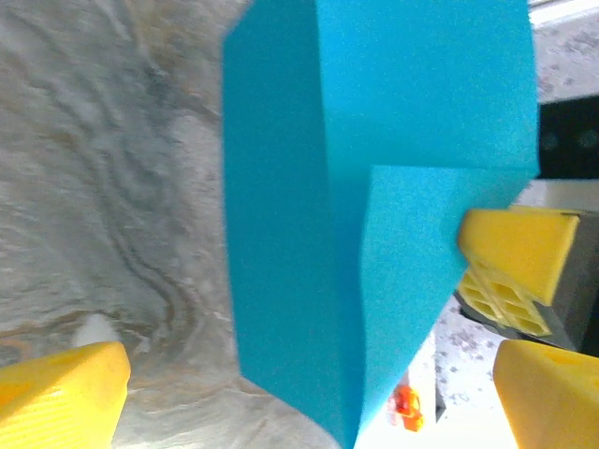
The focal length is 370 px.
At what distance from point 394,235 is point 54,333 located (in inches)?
5.92

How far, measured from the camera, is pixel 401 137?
4.85 inches

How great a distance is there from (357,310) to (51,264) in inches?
5.28

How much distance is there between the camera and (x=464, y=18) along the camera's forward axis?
0.453ft

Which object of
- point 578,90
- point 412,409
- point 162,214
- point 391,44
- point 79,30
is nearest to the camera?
point 391,44

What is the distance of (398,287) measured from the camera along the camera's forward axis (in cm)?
12.1

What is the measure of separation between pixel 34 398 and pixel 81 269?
11.8 cm

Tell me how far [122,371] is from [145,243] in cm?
11.3

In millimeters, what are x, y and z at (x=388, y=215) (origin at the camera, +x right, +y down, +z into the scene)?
(27, -3, 118)

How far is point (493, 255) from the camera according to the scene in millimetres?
133

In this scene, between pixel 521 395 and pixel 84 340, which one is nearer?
pixel 521 395

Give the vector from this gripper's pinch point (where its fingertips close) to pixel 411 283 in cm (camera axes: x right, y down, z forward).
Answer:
(3.5, -1.5, 3.2)

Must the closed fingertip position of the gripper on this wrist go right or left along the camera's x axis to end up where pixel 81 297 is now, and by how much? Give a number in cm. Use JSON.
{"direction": "left", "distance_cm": 10.4}

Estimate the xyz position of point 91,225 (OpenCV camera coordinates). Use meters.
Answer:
(-0.101, 0.000, 0.172)

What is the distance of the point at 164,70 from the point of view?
206 mm

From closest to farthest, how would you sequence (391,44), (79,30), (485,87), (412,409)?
(391,44)
(485,87)
(79,30)
(412,409)

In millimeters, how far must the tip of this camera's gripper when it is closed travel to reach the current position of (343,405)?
34

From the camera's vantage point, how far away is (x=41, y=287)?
0.15 m

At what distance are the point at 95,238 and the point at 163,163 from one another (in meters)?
0.06

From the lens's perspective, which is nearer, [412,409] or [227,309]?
[227,309]

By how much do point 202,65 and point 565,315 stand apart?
0.23 meters

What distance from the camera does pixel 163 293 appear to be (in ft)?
0.67

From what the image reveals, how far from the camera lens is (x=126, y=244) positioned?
18.6 centimetres

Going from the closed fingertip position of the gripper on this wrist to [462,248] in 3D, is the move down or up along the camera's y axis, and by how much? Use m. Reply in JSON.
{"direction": "up", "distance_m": 0.026}

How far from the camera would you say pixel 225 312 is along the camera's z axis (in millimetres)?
241

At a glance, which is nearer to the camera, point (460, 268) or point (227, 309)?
point (460, 268)

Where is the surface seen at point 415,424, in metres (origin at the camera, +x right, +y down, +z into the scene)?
(0.153, 0.274, 0.501)
